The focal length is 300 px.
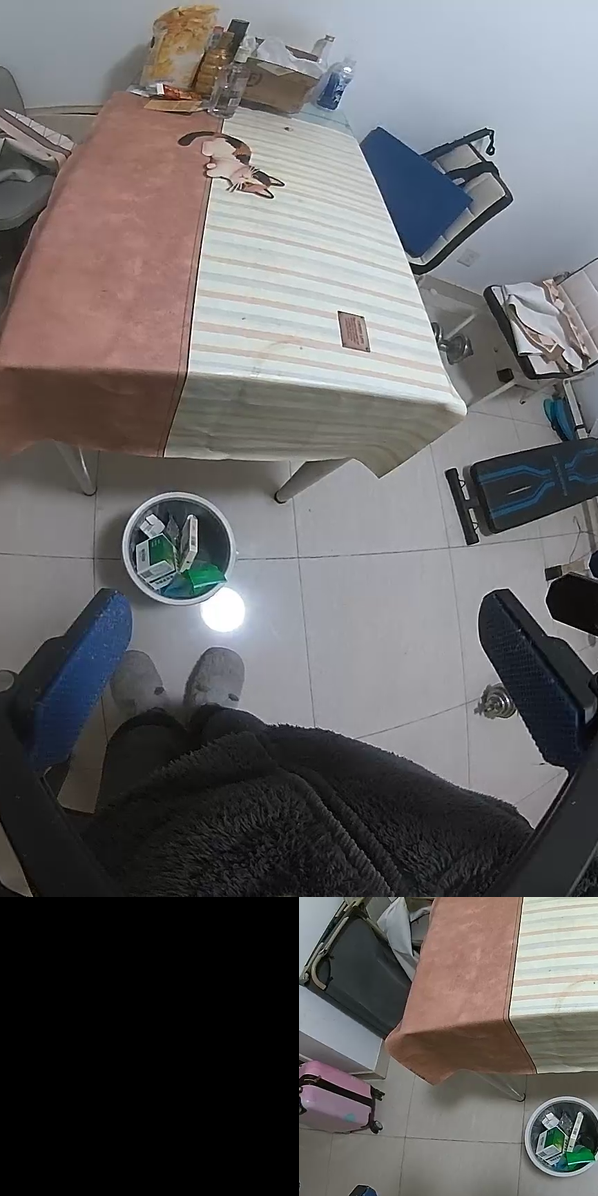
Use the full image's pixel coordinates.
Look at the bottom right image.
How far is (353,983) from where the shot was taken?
1.321 metres

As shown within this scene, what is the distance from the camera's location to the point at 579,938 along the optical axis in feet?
1.787

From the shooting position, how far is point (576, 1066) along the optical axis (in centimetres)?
66.4

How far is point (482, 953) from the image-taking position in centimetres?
64.9

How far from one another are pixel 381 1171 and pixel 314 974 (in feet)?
3.180

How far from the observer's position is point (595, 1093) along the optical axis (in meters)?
1.049

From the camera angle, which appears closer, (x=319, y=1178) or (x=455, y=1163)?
(x=455, y=1163)

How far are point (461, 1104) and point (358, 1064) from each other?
582mm

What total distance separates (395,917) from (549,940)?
3.150 feet

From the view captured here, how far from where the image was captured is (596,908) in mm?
563

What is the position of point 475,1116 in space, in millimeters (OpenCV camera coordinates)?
(115, 300, 1259)

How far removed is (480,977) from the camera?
2.025 feet

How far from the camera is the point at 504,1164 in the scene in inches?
43.50

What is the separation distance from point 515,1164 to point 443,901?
0.978 metres

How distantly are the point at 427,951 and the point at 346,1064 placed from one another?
941 millimetres

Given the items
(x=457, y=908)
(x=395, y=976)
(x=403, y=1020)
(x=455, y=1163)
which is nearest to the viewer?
(x=403, y=1020)

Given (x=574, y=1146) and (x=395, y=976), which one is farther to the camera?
(x=395, y=976)

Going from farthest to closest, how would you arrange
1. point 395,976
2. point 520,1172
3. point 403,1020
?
point 395,976, point 520,1172, point 403,1020

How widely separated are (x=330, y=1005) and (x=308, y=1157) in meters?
1.014

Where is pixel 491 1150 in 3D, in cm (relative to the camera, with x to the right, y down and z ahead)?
(16.7, 41.9, 115.7)

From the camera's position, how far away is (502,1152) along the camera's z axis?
1129mm

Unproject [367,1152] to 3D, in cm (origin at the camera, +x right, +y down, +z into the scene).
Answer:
(-44.0, 53.4, 147.1)
